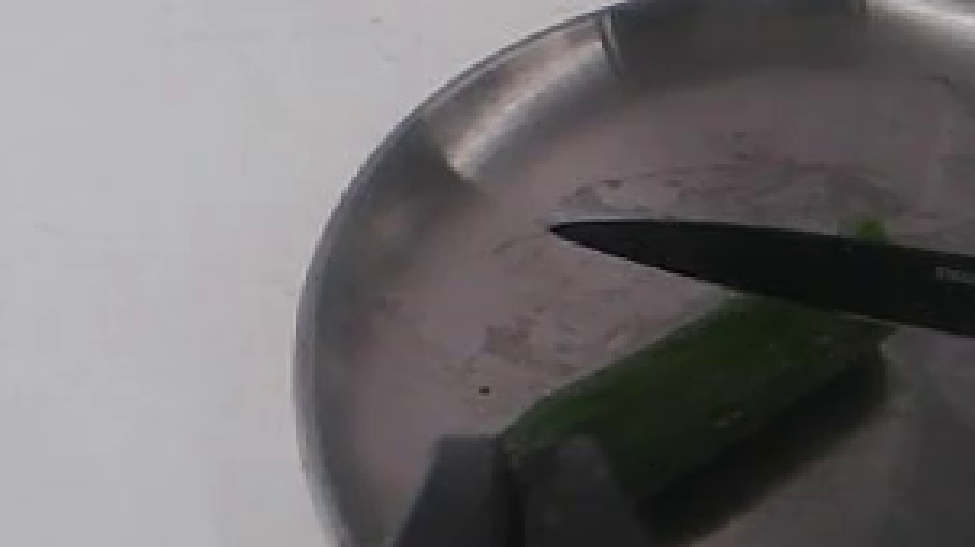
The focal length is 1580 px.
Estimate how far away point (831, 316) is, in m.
0.316
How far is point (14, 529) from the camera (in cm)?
28.4
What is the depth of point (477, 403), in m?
0.309
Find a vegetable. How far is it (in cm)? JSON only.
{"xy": [709, 378], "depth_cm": 29.6}
